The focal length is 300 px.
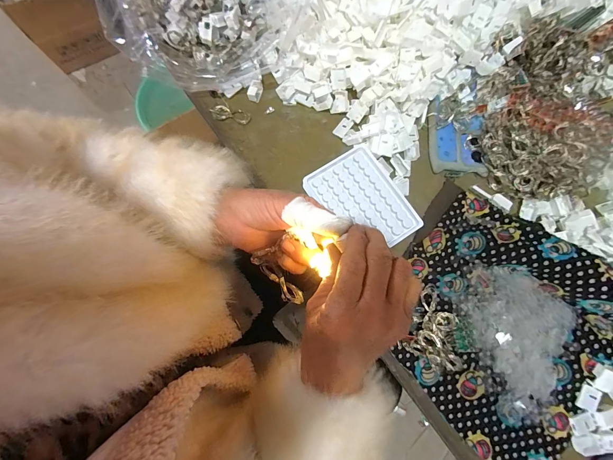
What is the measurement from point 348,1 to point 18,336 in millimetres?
475

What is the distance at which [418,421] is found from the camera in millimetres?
973

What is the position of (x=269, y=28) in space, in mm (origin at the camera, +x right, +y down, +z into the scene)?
(-54, -293, 434)

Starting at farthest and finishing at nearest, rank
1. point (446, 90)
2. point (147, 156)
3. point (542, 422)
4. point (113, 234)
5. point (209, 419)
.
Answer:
1. point (446, 90)
2. point (542, 422)
3. point (147, 156)
4. point (209, 419)
5. point (113, 234)

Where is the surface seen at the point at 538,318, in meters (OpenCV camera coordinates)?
(0.276, 0.105, 0.356)

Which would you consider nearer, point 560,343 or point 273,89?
point 560,343

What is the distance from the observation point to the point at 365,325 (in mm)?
211

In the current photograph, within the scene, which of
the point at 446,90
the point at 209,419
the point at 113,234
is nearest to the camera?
the point at 113,234

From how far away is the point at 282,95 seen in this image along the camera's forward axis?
1.360 ft

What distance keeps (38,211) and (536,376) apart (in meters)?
0.483

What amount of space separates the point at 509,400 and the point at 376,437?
203mm

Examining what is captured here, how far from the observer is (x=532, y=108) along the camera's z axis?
389 millimetres

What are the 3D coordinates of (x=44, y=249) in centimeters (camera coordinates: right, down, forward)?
(-14.0, 1.0, 16.0)

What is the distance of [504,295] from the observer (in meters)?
0.367

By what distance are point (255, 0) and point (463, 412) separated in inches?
23.65

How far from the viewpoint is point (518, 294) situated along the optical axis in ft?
1.200

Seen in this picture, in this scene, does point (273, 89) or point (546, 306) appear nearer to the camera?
point (546, 306)

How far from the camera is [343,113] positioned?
1.380ft

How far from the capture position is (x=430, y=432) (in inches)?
37.44

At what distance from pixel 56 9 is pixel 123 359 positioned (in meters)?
1.373

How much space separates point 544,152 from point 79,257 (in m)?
0.482

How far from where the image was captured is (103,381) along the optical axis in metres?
0.173

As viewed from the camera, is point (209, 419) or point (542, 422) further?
point (542, 422)
